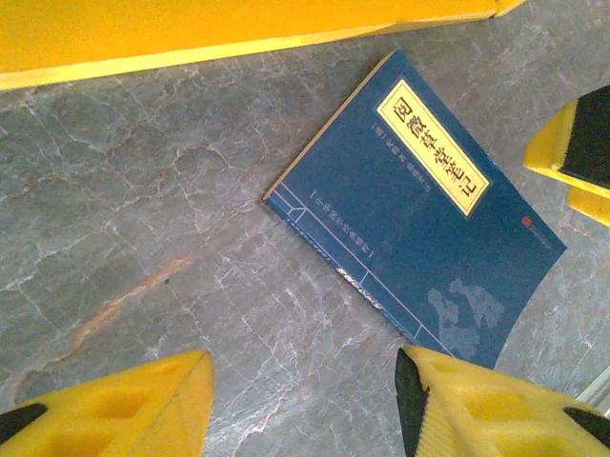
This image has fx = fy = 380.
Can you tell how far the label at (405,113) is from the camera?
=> 225 mm
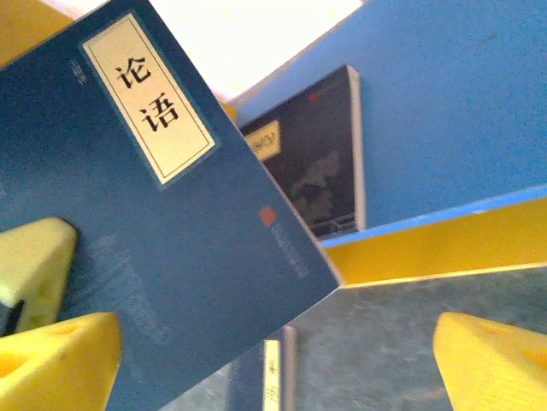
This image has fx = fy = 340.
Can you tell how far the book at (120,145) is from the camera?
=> 155 mm
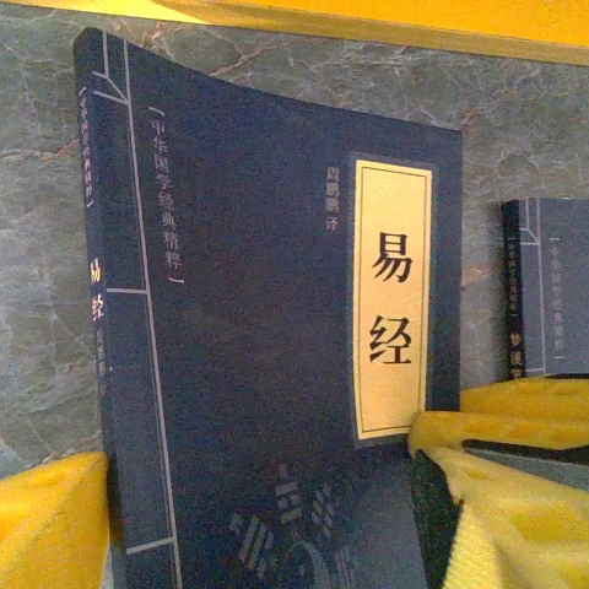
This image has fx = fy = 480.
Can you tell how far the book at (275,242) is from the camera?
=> 142 mm
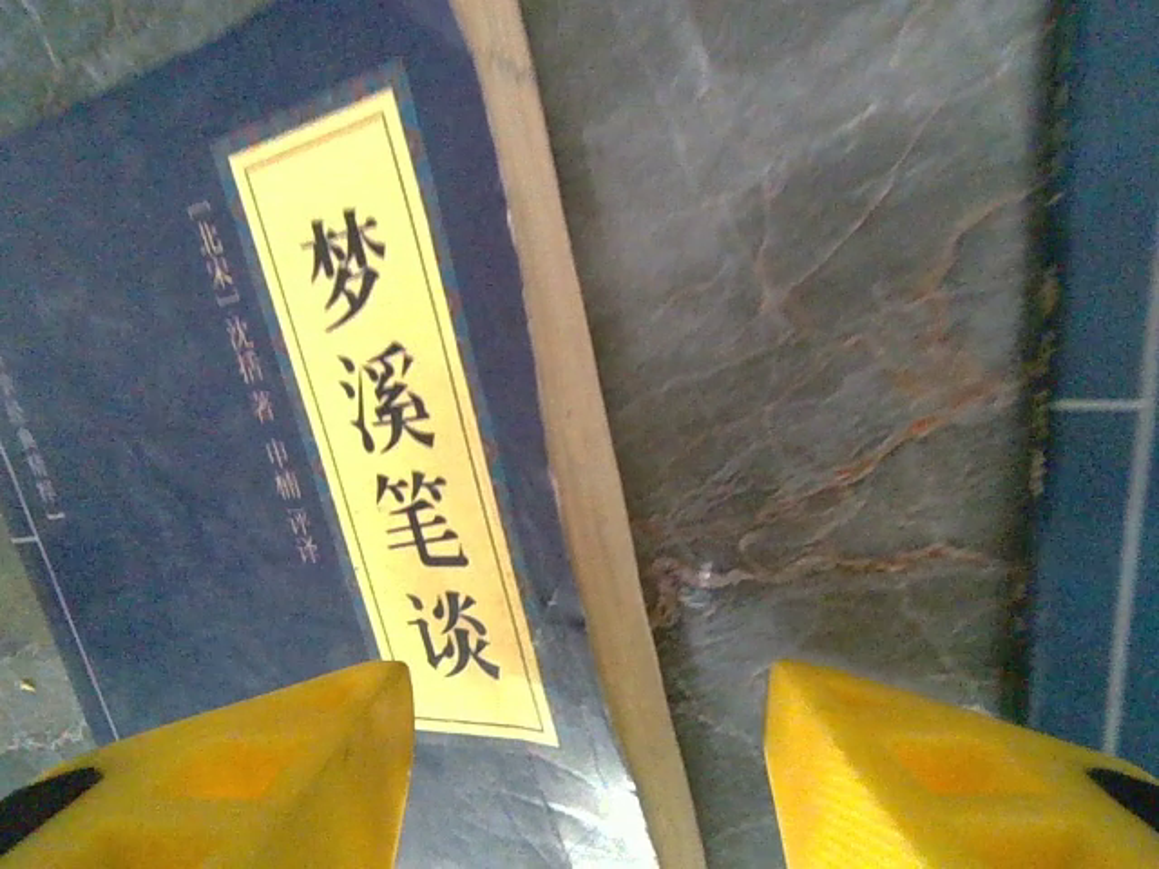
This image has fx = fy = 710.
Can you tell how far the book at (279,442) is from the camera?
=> 109 mm
